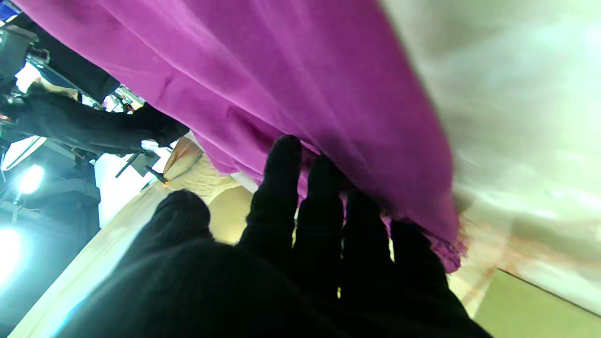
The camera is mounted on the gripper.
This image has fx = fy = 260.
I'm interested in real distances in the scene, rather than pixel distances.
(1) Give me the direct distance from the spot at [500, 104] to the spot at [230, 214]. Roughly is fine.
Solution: 85 cm.
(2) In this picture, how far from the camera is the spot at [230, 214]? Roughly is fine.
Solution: 85 cm.
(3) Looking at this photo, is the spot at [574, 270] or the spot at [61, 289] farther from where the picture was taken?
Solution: The spot at [61, 289].
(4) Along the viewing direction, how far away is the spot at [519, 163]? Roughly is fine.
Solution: 8 cm.
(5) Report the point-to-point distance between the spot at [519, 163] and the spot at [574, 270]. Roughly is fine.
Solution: 7 cm.
